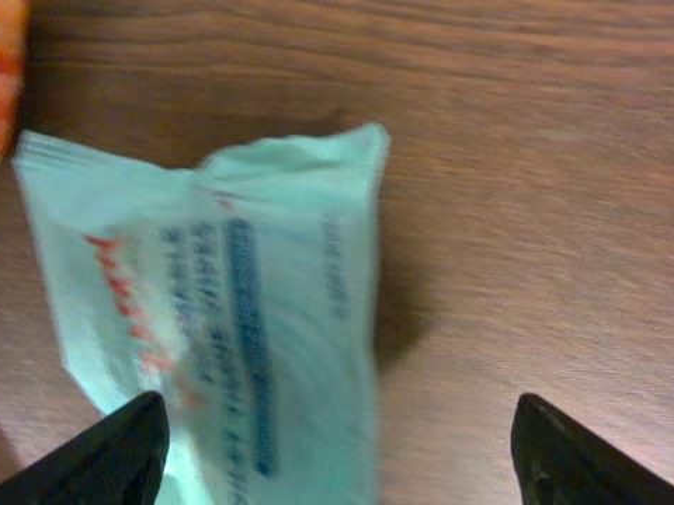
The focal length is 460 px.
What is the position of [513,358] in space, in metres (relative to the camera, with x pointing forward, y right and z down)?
(0.124, 0.048, 0.029)

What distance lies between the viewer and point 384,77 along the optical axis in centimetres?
12.6

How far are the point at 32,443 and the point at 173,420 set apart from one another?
0.063 m

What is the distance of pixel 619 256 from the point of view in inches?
4.86

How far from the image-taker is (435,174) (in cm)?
12.5

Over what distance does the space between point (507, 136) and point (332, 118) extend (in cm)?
4.9

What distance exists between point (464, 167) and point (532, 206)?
2.2 cm

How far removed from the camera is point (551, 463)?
7.8cm

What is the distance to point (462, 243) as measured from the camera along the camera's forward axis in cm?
12.5

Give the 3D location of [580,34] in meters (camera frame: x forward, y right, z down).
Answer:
(0.124, 0.067, -0.060)

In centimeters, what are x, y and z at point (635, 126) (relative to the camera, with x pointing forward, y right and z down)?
(12.4, 8.2, -3.4)

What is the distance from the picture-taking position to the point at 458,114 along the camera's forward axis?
0.125 metres

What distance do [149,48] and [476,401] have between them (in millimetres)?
135

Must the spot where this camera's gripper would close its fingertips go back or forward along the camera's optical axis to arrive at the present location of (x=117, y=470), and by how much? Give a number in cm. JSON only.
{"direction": "back", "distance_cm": 2.0}

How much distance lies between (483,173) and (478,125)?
0.044 ft

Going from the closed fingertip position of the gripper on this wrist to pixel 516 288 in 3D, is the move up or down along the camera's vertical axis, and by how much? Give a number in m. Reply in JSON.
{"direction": "up", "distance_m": 0.025}

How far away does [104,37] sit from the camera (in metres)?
0.129

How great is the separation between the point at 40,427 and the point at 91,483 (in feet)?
0.258

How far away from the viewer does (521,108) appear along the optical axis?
0.410 ft

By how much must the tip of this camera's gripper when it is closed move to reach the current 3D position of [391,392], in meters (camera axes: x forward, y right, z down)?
(0.030, 0.015, 0.004)

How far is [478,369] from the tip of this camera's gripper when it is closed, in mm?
49

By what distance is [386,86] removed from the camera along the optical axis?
4.96 inches
